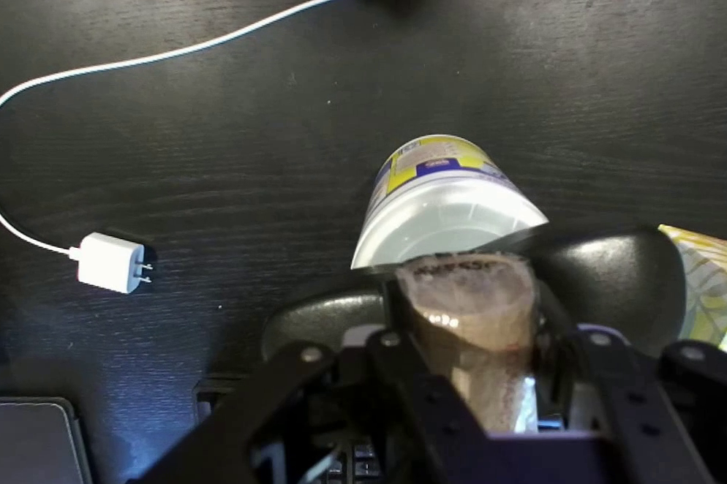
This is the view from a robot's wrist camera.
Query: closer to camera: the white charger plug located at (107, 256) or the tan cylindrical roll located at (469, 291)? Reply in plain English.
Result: For the white charger plug located at (107, 256) versus the tan cylindrical roll located at (469, 291), closer to the camera is the tan cylindrical roll.
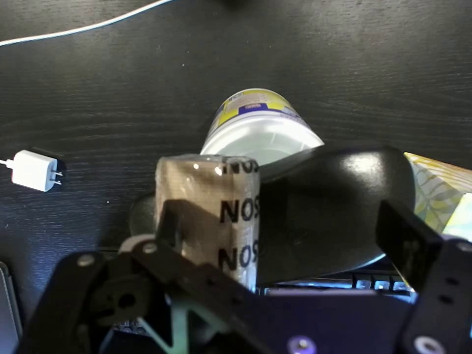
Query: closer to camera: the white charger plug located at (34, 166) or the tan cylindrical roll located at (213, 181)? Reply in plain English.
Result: For the white charger plug located at (34, 166) versus the tan cylindrical roll located at (213, 181), closer to the camera is the tan cylindrical roll.
